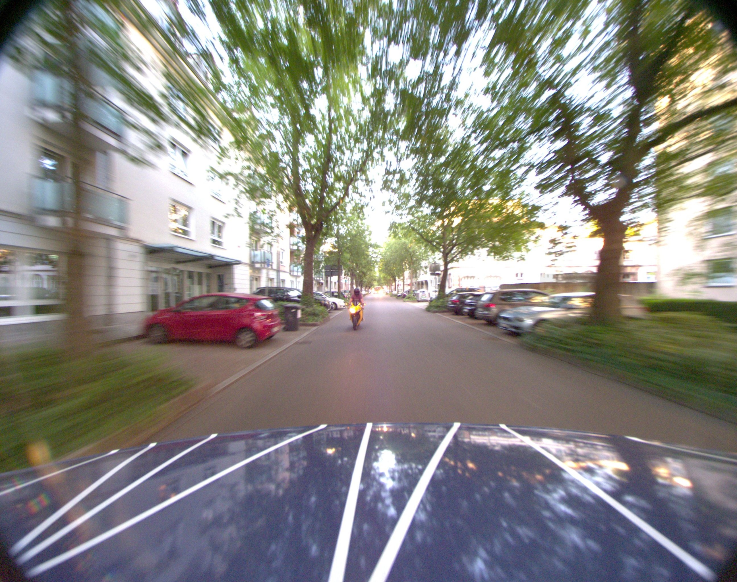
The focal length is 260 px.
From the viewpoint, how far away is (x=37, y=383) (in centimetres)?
270

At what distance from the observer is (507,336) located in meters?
9.40

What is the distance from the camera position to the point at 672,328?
6670 millimetres

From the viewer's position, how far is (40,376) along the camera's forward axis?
8.89ft

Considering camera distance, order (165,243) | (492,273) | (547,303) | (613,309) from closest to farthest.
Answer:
(613,309) < (547,303) < (165,243) < (492,273)

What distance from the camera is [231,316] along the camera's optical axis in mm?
6956

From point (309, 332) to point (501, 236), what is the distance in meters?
9.94

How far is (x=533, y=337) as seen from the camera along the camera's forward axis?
6.82m

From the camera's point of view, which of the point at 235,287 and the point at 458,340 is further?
the point at 235,287

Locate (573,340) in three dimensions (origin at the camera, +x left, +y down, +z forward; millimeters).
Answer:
(-4495, 1029, 5730)

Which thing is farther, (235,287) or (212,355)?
(235,287)

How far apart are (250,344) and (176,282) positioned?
13.7 m

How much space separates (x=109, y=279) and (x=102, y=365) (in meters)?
8.04

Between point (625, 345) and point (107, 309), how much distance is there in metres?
14.4

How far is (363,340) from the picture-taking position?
8791 millimetres

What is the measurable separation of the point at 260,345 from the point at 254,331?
140 centimetres

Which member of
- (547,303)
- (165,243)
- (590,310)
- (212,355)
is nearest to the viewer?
(590,310)

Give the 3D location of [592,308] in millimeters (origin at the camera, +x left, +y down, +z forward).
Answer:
(-4914, 326, 5708)

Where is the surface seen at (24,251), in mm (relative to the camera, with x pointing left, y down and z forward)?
(9051, -1106, 6783)

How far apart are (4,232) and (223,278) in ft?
44.0

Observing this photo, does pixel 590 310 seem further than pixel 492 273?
No

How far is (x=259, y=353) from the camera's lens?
718cm

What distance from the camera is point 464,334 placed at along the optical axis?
10001 millimetres
